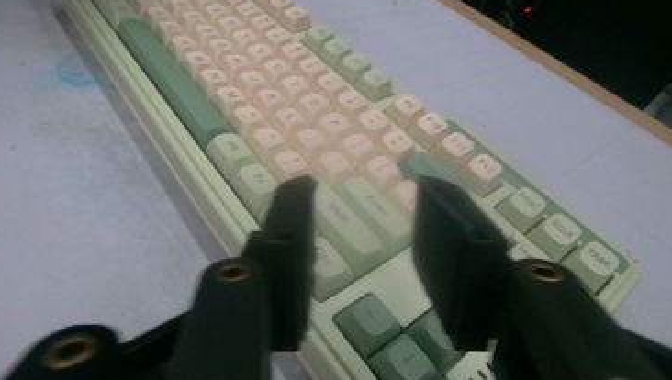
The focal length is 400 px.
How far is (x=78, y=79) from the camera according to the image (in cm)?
23.7

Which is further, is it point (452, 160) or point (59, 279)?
point (452, 160)

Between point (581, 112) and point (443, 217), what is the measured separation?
346mm

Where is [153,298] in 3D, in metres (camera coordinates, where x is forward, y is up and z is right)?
(0.156, -0.043, -0.073)

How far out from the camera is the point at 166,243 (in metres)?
0.17

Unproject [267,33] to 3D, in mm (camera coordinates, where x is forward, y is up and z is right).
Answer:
(258, 100, -44)

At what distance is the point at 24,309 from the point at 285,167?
0.11 m

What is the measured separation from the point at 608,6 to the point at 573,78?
140.6 cm

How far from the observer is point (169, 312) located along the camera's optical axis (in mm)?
154

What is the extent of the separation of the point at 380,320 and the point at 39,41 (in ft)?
0.90

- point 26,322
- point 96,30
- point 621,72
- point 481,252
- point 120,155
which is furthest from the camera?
point 621,72

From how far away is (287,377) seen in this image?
0.15 m

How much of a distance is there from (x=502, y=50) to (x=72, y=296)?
16.88 inches

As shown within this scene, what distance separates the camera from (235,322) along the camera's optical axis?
60mm

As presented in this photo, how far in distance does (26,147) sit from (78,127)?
0.084 feet

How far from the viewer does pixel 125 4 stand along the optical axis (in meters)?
0.26

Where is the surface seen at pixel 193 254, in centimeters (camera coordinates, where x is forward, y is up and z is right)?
(17.4, -2.8, -6.2)

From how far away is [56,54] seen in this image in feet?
0.82

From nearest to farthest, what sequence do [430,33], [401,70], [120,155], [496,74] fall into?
[120,155] < [401,70] < [496,74] < [430,33]

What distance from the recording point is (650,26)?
138.1 cm

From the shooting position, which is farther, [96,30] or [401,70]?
[401,70]

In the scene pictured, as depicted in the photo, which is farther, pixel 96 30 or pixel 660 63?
pixel 660 63

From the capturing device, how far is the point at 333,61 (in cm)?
25.4
